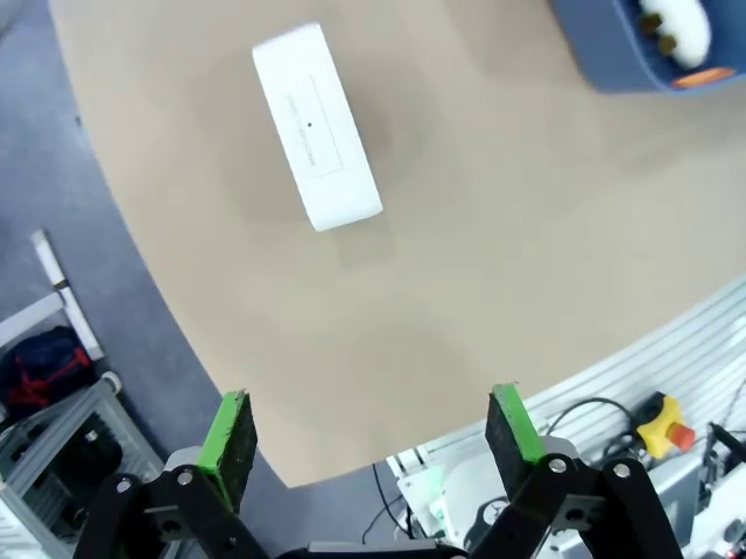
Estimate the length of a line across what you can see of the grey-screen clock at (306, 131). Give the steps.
Real span ≈ 4.7 cm
Endpoints: (281, 140), (353, 115)
Span in the image = sqrt((353 - 281)^2 + (140 - 115)^2) = 76 px
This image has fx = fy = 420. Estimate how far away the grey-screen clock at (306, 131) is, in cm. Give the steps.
Distance = focal length * real span / span in the image = 420 * 4.7 / 76 = 26.0 cm
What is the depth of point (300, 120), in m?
0.246
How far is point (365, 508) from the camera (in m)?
1.574
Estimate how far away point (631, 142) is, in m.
0.328
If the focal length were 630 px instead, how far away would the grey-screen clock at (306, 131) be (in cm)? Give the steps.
Distance = focal length * real span / span in the image = 630 * 4.7 / 76 = 39.0 cm
